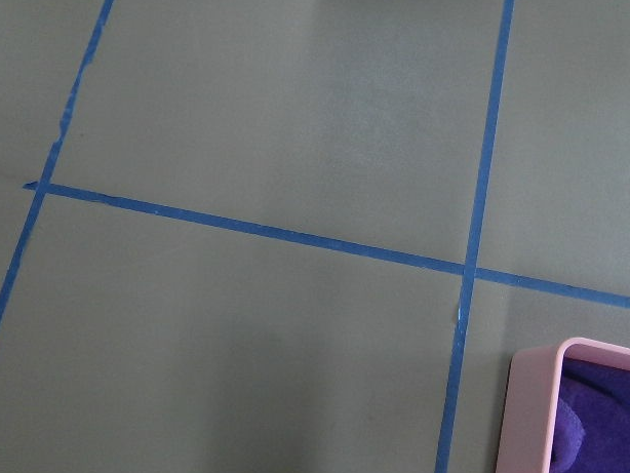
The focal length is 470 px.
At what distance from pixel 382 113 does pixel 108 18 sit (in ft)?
0.971

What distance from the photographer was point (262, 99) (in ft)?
1.506

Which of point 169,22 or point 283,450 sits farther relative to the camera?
point 169,22

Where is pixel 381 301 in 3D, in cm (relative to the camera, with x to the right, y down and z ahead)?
(5.8, 5.7, 41.6)

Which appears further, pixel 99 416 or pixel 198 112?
pixel 198 112

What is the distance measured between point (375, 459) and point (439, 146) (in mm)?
281

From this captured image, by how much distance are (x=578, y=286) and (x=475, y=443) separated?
0.531ft

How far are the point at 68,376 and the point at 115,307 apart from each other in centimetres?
6.9

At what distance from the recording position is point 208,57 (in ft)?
1.542

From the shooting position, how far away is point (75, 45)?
1.568ft

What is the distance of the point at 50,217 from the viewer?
0.441 metres

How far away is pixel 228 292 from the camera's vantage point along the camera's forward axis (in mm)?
420

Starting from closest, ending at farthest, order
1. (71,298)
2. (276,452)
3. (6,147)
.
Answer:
(276,452)
(71,298)
(6,147)

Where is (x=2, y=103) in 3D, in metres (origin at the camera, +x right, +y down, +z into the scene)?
(-0.308, -0.132, 0.467)

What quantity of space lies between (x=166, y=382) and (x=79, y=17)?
0.375 m

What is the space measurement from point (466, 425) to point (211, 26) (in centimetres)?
44.3

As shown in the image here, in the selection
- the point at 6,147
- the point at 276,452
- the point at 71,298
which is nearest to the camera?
the point at 276,452

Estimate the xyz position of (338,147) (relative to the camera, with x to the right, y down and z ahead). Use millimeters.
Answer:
(22, -84, 447)

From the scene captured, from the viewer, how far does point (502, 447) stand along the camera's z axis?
38.0 cm

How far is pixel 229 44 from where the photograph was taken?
472mm

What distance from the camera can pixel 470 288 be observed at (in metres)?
0.416

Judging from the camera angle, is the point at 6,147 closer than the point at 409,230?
No

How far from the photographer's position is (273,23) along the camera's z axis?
47.6cm
